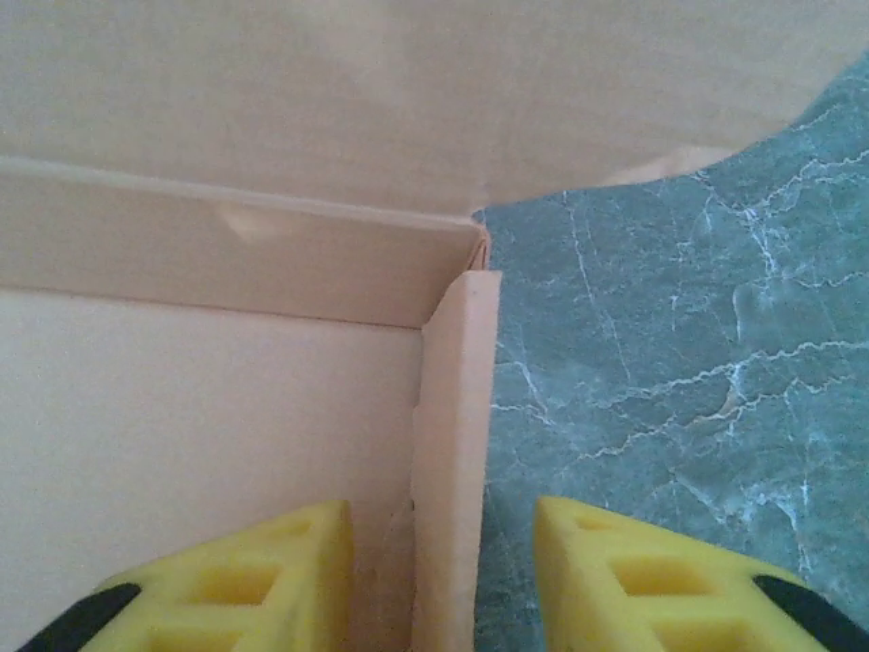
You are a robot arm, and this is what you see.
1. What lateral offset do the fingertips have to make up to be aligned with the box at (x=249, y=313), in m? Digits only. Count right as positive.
-0.040
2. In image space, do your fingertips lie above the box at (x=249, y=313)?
no
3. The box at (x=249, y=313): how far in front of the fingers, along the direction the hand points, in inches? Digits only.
1.2
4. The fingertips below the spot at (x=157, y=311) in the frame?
yes
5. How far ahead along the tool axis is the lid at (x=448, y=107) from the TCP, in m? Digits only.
0.065
